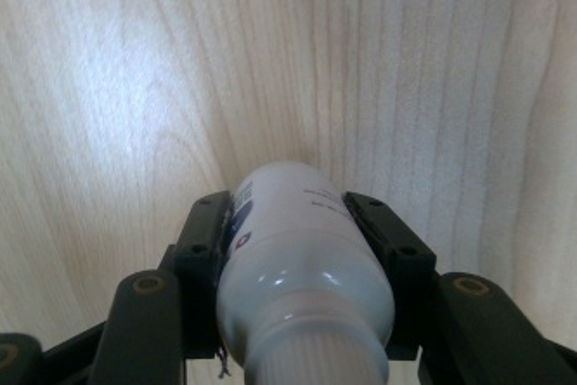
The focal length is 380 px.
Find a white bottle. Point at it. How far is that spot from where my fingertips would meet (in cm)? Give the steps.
Where the fingertips would meet: pixel (278, 229), depth ≈ 11.2 cm
White bottle: pixel (307, 307), depth ≈ 6.0 cm
Ahead = object depth - fingertip depth = 6.0 - 11.2 = -5.2 cm
Right of the fingertips ≈ 0.1 cm
Down from the fingertips ≈ 1.0 cm
Distance = √(ahead² + right² + down²) = √((-5.2)² + 0.1² + 1.0²) = 5.3 cm
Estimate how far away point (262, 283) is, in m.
0.07
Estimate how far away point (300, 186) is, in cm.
8.3
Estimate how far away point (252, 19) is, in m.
0.10
